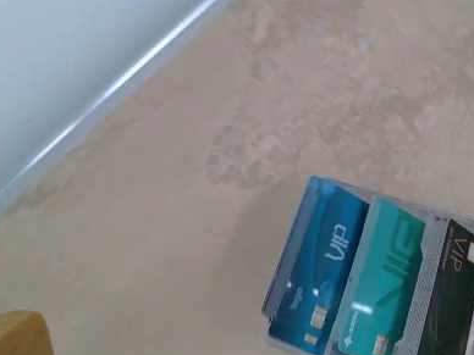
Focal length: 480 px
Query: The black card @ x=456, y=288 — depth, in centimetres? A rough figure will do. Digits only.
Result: 26
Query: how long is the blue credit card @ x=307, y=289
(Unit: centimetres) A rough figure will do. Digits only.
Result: 9
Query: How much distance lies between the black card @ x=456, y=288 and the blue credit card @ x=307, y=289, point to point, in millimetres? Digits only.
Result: 83
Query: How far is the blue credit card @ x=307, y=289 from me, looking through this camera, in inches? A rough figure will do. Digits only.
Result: 10
